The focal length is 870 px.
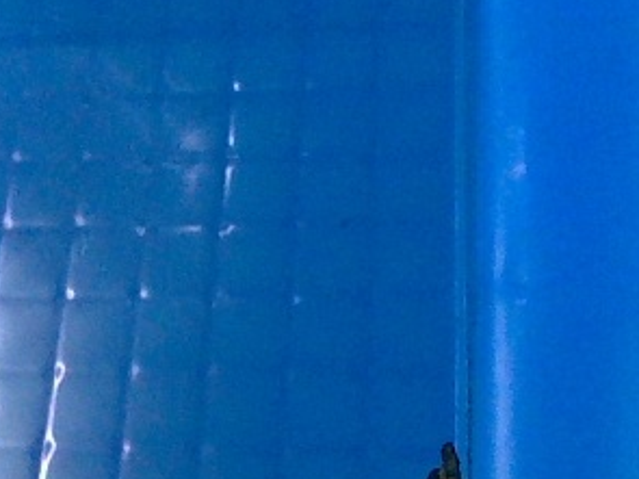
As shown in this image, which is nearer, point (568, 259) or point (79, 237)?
point (568, 259)

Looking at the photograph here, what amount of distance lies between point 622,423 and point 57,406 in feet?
0.646

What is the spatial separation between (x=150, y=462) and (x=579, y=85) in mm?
182

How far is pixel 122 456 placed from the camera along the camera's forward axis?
22.8cm

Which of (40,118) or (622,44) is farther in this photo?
(40,118)

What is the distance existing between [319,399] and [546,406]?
16.1 cm

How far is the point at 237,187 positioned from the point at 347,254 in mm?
38

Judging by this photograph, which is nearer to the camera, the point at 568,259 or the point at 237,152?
the point at 568,259

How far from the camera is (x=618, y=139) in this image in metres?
0.069

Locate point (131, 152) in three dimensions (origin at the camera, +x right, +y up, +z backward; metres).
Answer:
(-0.053, 0.025, -0.258)

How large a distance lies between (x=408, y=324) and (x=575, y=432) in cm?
16.1

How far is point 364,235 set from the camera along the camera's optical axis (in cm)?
23.6

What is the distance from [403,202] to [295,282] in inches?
1.44

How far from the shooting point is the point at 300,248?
238mm

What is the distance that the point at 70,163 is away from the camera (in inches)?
10.23

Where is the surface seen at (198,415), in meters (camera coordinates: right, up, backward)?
(-0.031, -0.046, -0.228)

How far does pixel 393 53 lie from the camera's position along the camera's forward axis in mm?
253

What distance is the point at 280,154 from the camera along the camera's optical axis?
0.817 feet

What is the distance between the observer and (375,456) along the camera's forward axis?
21.5 centimetres

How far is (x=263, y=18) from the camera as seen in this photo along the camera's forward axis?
0.264 metres

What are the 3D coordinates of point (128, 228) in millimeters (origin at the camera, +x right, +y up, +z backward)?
(-53, 3, -250)
